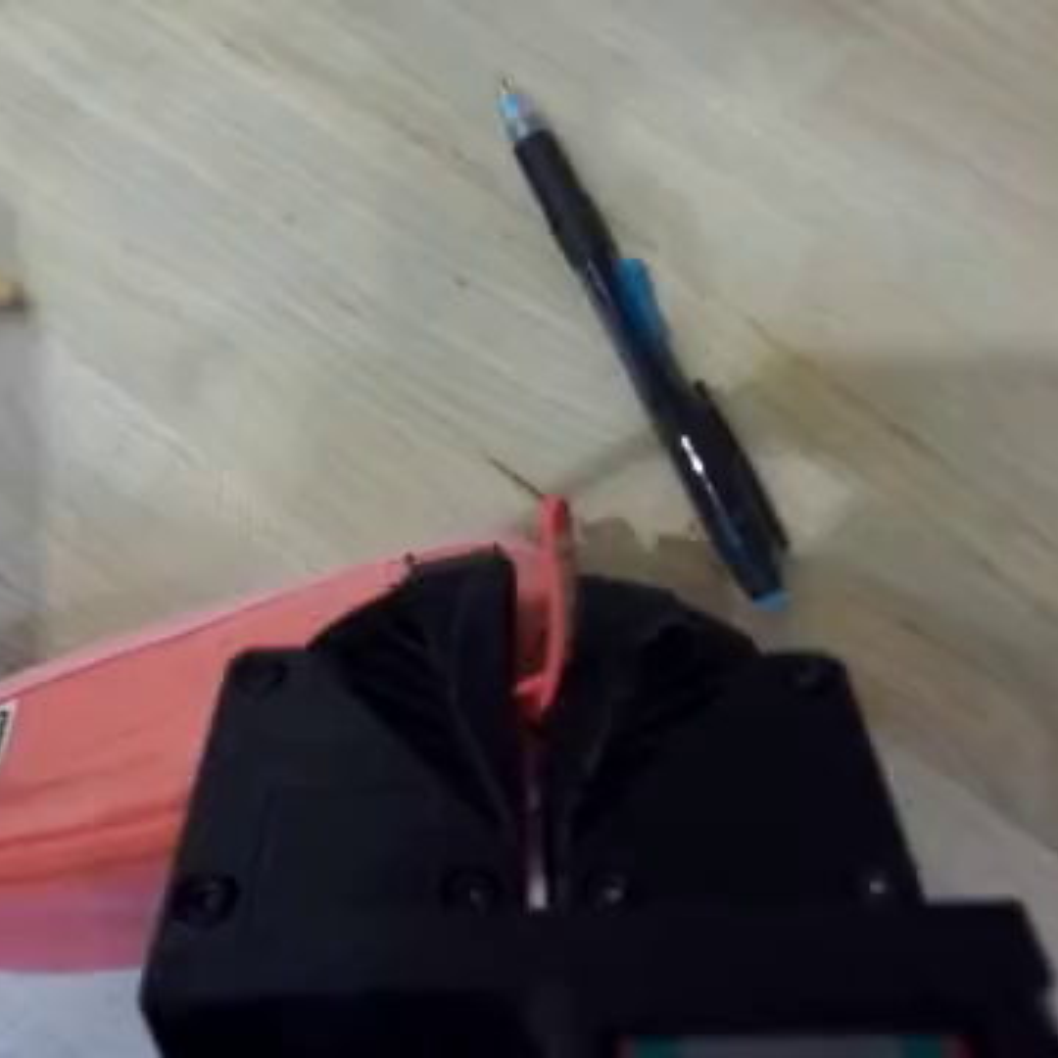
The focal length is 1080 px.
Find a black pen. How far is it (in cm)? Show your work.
Position in the image: (715, 471)
Opposite edges: (521, 96), (781, 600)
Apparent size = sqrt((781 - 521)^2 + (600 - 96)^2) = 567 px
Real size ≈ 14.2 cm
Distance = focal length * real size / apparent size = 1080 * 14.2 / 567 = 27.0 cm
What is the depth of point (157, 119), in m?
0.298
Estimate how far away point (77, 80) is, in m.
0.303
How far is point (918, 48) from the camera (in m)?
0.253
